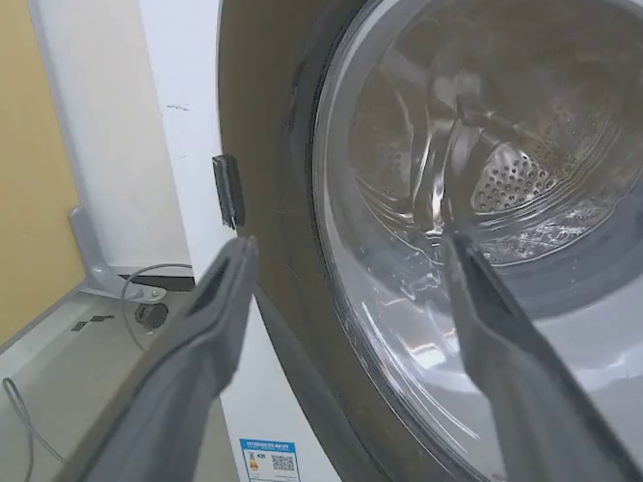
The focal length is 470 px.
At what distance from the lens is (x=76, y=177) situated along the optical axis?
3.526 ft

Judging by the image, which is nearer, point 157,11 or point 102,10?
point 157,11

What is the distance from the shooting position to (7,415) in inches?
34.73

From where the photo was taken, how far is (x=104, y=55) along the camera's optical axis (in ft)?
3.135

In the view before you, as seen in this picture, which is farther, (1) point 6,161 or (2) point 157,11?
(1) point 6,161

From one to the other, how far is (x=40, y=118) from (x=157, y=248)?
36.7 cm

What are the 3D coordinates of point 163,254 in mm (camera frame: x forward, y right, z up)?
(1158, -378, -31)

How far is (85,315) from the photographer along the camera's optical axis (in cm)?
114.2

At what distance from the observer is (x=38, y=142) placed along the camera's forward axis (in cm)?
97.5

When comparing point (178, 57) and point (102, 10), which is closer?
point (178, 57)

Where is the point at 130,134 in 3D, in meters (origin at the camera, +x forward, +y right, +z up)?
(1.027, -0.408, 0.228)

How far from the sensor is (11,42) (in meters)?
0.895

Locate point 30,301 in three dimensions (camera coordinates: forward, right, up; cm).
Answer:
(98.6, -58.5, -12.1)

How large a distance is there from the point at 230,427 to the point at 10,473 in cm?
44.6

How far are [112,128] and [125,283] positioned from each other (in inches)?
13.99

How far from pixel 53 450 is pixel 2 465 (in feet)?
0.252

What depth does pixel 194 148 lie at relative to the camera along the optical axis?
1.375ft

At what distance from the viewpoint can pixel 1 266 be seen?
0.922m

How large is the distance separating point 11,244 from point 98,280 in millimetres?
222

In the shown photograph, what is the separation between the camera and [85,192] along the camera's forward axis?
1107 mm

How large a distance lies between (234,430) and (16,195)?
68.3 cm
